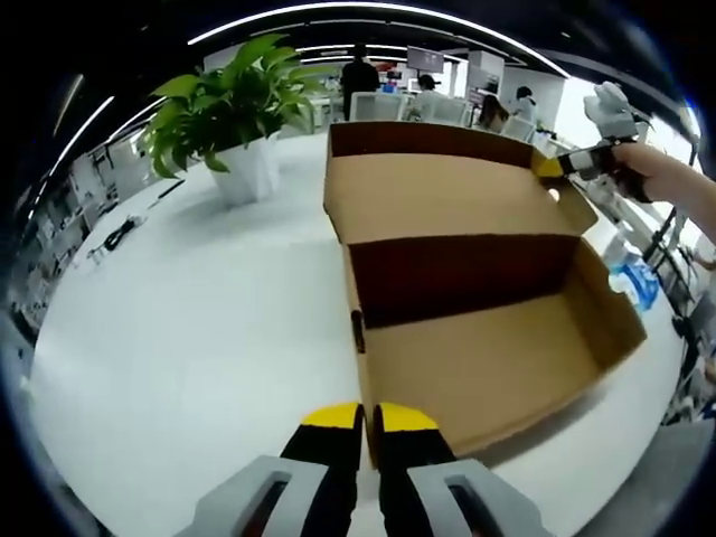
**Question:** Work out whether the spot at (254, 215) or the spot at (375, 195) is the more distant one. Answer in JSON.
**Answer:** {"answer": "spot at (254, 215)"}

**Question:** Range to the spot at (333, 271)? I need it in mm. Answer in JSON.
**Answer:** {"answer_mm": 287}

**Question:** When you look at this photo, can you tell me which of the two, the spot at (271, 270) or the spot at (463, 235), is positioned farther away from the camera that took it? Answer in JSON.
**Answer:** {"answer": "spot at (271, 270)"}

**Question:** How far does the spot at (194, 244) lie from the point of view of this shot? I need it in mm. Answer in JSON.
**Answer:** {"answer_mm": 330}

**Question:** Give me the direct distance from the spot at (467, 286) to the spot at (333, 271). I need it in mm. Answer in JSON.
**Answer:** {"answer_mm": 156}

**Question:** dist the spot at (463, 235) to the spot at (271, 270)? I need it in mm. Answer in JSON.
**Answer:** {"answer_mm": 232}

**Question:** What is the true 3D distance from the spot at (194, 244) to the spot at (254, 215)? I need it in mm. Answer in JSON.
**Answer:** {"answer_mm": 126}

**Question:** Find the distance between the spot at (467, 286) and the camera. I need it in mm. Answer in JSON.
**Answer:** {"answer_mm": 223}

